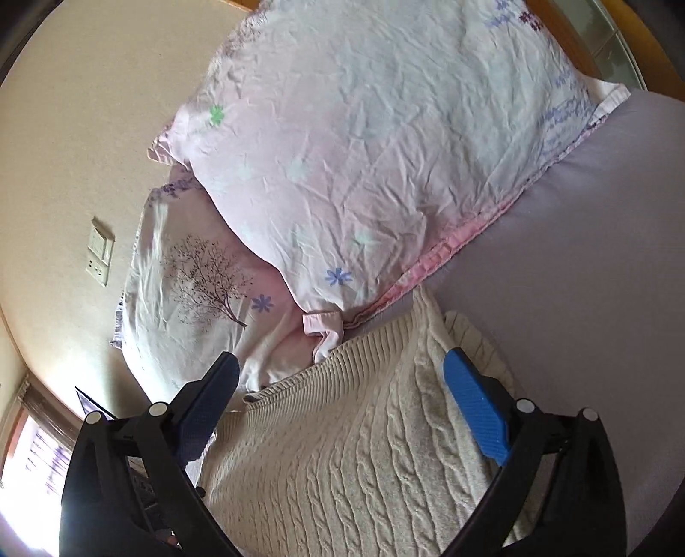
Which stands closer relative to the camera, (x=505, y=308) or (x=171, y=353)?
(x=505, y=308)

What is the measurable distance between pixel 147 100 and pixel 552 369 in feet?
1.907

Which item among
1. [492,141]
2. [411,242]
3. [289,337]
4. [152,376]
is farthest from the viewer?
[152,376]

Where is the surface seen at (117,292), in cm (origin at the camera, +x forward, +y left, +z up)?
(46.0, 53.3, -3.0)

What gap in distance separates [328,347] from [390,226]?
0.509ft

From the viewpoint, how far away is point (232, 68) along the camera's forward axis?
0.172 meters

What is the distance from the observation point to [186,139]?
0.787 ft

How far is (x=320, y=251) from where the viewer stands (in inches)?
9.05

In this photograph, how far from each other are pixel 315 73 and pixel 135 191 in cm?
41.0

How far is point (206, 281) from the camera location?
0.297 m

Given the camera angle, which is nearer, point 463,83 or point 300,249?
point 463,83

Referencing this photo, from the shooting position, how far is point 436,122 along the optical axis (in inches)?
6.08

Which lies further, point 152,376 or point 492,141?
point 152,376

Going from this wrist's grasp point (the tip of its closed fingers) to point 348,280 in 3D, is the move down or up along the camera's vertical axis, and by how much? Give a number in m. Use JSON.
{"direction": "up", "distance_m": 0.036}

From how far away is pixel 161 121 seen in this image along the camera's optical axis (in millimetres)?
295

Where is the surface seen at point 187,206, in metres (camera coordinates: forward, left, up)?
(0.291, 0.198, 0.095)

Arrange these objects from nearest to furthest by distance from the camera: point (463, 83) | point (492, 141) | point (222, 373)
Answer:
1. point (222, 373)
2. point (463, 83)
3. point (492, 141)

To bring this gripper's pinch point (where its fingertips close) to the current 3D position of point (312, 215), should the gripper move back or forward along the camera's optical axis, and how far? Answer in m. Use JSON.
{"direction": "forward", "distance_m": 0.081}

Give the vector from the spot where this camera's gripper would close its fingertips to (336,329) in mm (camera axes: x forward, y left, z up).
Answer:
(151, 6, -17)

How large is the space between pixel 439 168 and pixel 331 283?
0.466ft

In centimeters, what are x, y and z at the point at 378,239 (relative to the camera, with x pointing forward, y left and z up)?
(21.6, -3.1, 3.4)

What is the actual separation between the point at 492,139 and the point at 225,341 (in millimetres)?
363

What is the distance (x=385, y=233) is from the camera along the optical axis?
0.697 ft

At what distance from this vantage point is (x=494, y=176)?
0.182 metres

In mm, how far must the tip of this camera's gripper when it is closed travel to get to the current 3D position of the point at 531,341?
113

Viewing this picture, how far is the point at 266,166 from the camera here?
7.82 inches

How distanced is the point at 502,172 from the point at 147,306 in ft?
1.501
